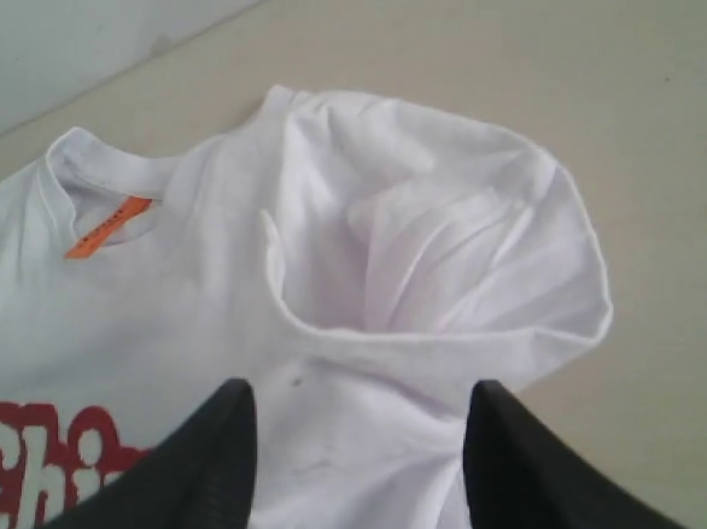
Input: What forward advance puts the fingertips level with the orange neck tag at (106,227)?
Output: 212 mm
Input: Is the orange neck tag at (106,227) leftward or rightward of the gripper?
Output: left
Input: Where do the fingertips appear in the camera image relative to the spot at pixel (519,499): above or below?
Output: above
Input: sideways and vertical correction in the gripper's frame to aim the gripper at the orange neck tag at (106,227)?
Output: 137 mm to the left and 23 mm down
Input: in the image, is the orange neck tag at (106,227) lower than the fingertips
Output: no
